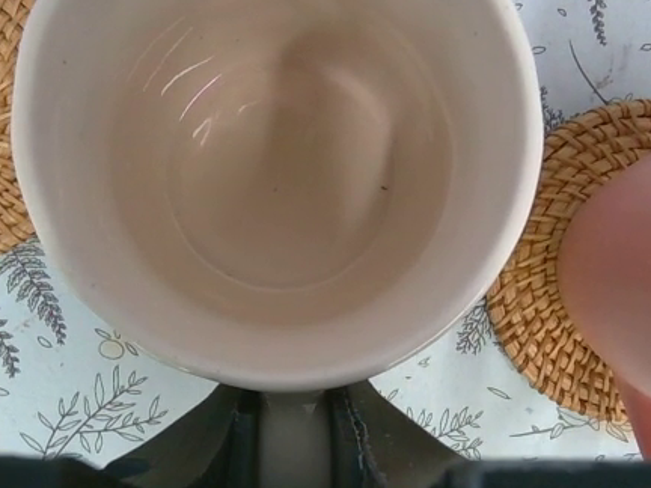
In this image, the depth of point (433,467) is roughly 7.2 centimetres.
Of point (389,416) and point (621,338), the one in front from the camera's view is point (389,416).
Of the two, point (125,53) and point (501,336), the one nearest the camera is point (125,53).
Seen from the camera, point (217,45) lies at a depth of 13.4 centimetres.
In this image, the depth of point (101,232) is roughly 10.7 centimetres.
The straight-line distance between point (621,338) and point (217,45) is 12.0 centimetres.
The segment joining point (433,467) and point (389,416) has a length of 2.2 centimetres.
